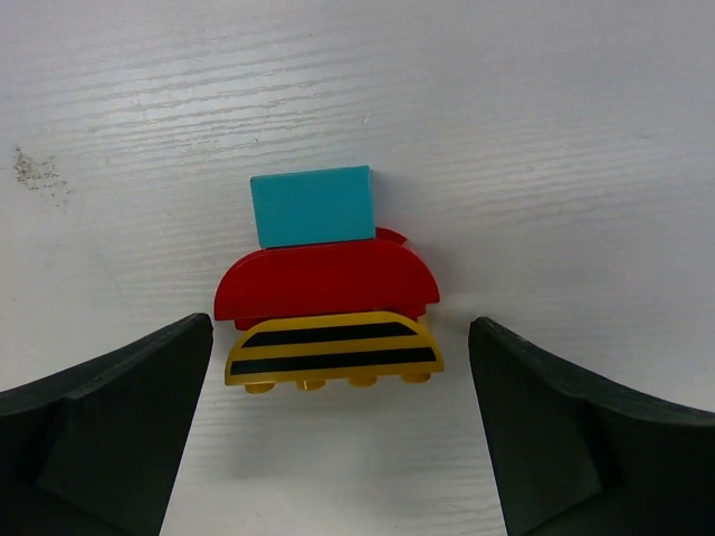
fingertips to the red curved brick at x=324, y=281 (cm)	3.7
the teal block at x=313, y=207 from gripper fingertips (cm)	5.1
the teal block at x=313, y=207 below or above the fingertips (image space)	above
